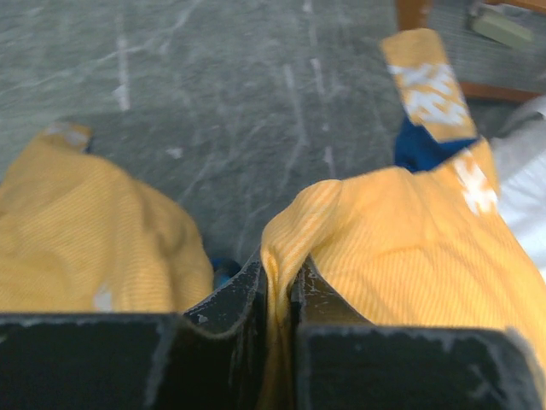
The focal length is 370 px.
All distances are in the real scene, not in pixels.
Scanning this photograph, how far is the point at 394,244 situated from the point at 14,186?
32.9 centimetres

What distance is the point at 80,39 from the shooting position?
1.271ft

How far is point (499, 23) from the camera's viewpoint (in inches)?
19.78

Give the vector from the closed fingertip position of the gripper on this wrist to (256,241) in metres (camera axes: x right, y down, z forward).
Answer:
(-0.023, 0.022, 0.264)

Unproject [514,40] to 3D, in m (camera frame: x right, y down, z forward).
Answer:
(0.365, -0.248, 0.524)

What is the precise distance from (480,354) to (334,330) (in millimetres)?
13

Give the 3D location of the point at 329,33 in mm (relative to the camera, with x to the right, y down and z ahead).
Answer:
(73, -218, 465)

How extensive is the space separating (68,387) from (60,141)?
1.289ft

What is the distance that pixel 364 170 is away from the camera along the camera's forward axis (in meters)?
0.460

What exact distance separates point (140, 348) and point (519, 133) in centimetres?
41.6

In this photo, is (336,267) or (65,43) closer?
(336,267)

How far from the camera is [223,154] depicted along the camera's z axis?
41.4 centimetres

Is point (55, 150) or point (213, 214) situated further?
point (213, 214)

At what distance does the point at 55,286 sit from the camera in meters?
0.305

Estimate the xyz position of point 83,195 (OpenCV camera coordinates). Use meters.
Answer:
(-0.158, -0.008, 0.320)

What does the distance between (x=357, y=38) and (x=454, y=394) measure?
0.513 m

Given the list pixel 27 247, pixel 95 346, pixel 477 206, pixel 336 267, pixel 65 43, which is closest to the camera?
pixel 95 346

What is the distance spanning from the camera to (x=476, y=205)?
216mm

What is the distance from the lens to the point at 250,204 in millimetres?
416

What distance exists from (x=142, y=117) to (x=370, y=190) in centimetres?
29.4

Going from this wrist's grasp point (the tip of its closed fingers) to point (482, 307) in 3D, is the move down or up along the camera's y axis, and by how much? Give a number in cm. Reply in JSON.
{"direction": "down", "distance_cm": 3.5}

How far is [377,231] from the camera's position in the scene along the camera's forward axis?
17.6 centimetres

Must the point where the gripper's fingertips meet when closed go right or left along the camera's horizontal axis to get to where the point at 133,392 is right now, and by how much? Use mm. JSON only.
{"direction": "left", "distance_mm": 17}

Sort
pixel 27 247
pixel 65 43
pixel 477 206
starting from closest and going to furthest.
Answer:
1. pixel 477 206
2. pixel 27 247
3. pixel 65 43

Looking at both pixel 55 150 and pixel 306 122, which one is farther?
pixel 306 122

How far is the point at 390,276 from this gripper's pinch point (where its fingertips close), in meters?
0.059

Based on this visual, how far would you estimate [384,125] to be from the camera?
0.474 metres
